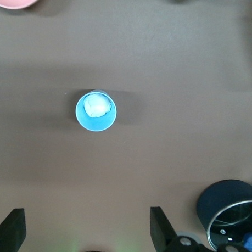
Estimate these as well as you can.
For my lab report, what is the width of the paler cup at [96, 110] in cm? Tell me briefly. I'd estimate 8.5 centimetres.
